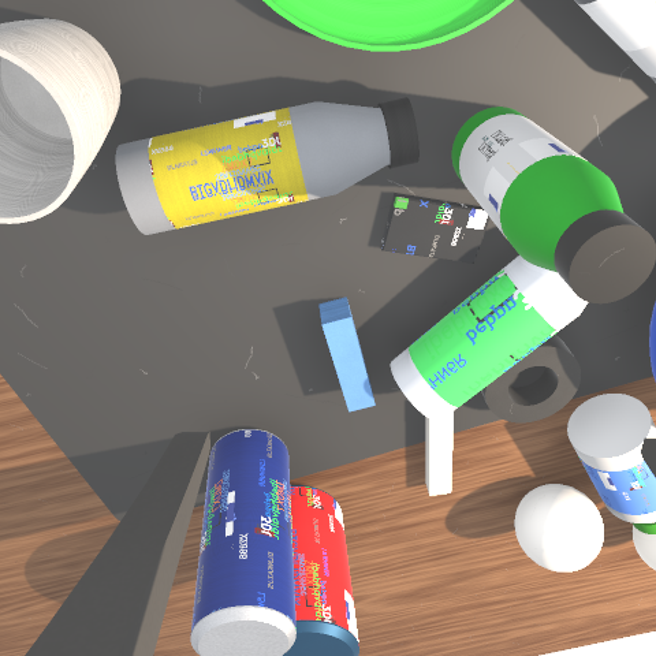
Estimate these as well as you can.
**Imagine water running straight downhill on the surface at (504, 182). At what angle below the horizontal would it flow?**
90 deg.

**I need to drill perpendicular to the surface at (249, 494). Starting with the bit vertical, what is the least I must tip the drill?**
90 deg.

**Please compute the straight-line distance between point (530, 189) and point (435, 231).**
10 centimeters.

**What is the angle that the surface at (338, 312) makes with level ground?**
89 deg.

